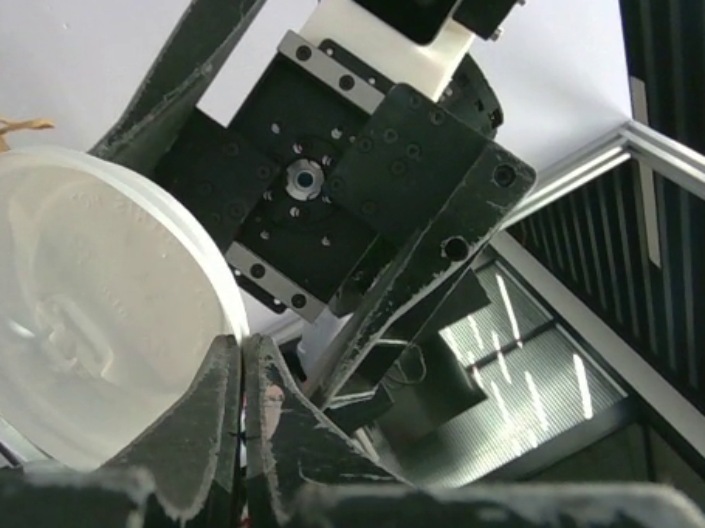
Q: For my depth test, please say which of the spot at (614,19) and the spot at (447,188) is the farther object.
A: the spot at (614,19)
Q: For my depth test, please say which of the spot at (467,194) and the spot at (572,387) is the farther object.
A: the spot at (572,387)
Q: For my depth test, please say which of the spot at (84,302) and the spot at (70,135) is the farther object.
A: the spot at (70,135)
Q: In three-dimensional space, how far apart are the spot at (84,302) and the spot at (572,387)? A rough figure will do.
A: 392 centimetres
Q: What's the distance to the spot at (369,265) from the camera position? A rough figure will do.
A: 27 centimetres
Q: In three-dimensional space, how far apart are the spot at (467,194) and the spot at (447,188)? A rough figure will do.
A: 2 centimetres
